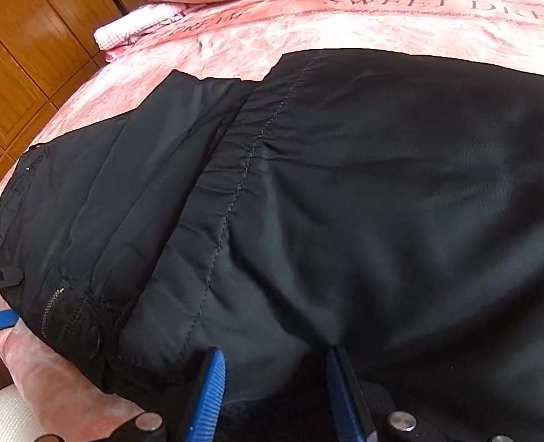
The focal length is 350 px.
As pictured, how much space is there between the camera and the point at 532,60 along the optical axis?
0.727 feet

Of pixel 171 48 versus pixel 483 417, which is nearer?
pixel 483 417

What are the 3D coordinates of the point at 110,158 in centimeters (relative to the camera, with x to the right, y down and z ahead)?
(-13.0, -5.5, 25.8)

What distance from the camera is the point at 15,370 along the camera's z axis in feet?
0.61

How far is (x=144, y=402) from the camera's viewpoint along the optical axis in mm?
133

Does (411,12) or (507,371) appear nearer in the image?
(507,371)

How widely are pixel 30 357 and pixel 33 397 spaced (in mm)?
34

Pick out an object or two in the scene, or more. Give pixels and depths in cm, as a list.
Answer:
- pants [387,242]: 11.5 cm
- zipper [54,299]: 19.5 cm
- pink bed cover [443,17]: 31.4 cm

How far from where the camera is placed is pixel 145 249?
188 mm

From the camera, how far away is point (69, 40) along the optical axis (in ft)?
5.22

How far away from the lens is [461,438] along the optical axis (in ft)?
0.27

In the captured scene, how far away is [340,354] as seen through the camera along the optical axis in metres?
0.10

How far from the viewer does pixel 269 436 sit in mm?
106

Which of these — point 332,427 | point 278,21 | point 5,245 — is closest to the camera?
point 332,427

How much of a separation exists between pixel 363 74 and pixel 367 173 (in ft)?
0.21

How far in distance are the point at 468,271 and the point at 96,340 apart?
0.17 m

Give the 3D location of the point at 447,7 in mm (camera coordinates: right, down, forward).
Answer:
(213, -279, 332)

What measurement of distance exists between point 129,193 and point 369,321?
0.623 ft
